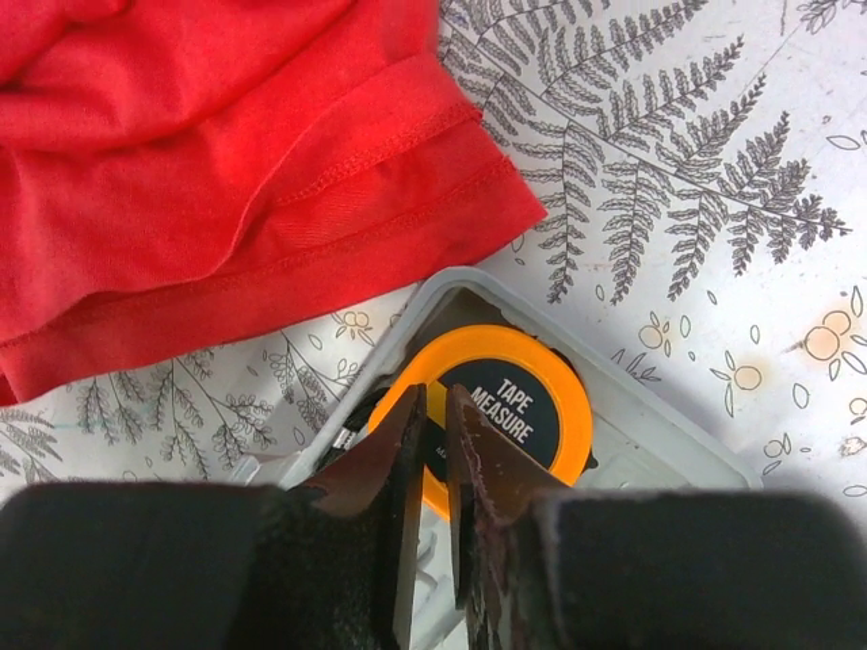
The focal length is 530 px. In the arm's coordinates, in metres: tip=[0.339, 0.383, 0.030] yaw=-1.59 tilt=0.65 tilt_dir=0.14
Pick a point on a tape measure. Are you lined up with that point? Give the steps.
Tape measure: at (531, 396)
Spot straight below the gripper: (449, 363)
Offset right in the picture: about 0.027 m
Offset up in the picture: about 0.001 m
Picture right, in the arm's axes = (cos(yaw), sin(yaw)) = (cos(-1.59), sin(-1.59)) = (-0.019, -1.000)
Picture up, in the arm's axes = (-sin(yaw), cos(yaw)) = (1.000, -0.019)
Move = offset right * picture right + offset up * picture up = 0.027 * (-0.019, -1.000) + 0.001 * (1.000, -0.019) = (0.000, -0.027) m
Goal = tip + move = (0.339, 0.383) + (0.000, -0.027) = (0.339, 0.356) m
Distance to move = sqrt(0.000^2 + (-0.027)^2) = 0.027 m
Lined up (within 0.02 m)? 0.027 >= 0.02, so no
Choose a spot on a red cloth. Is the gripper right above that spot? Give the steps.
Red cloth: at (230, 169)
Spot straight below the gripper: (449, 363)
Offset right in the picture: about -0.066 m
Offset up in the picture: about 0.065 m
Picture right, in the arm's axes = (cos(yaw), sin(yaw)) = (cos(-1.59), sin(-1.59)) = (-0.019, -1.000)
Picture up, in the arm's axes = (-sin(yaw), cos(yaw)) = (1.000, -0.019)
Move = offset right * picture right + offset up * picture up = -0.066 * (-0.019, -1.000) + 0.065 * (1.000, -0.019) = (0.066, 0.065) m
Goal = tip + move = (0.339, 0.383) + (0.066, 0.065) = (0.405, 0.448) m
Distance to move = sqrt(0.066^2 + 0.065^2) = 0.093 m
Lined up (within 0.02 m)? 0.093 >= 0.02, so no
